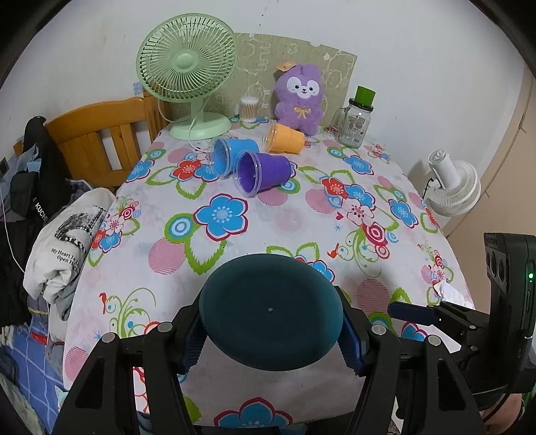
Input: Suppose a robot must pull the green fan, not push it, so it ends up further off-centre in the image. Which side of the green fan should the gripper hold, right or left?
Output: left
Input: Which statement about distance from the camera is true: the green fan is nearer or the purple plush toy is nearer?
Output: the green fan is nearer
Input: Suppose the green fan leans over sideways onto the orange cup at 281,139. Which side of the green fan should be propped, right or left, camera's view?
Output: right
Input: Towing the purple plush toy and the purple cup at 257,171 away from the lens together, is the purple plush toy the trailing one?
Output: no
